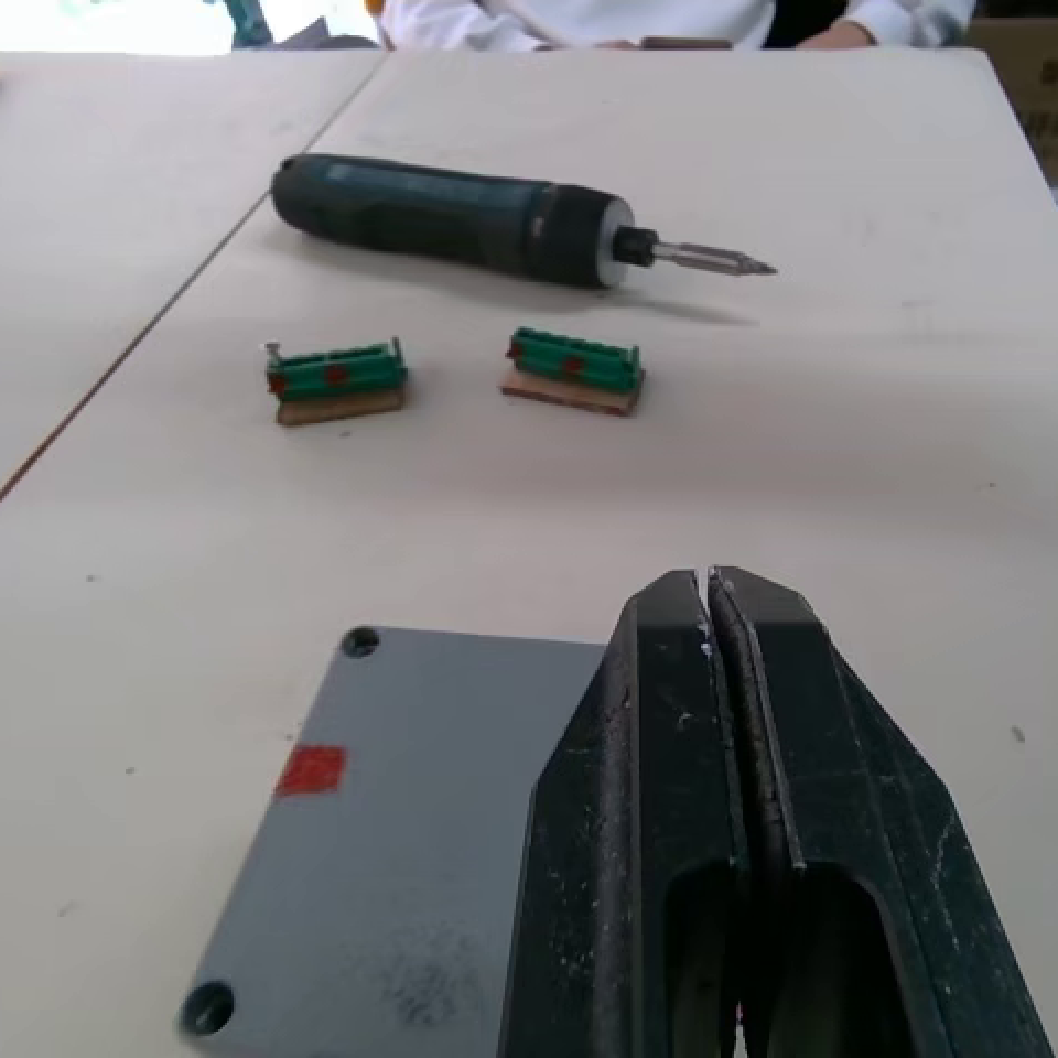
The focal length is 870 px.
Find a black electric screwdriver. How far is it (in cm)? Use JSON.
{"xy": [558, 232], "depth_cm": 33.4}
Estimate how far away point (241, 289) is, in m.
0.36
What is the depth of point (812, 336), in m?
0.33
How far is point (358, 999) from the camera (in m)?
0.13
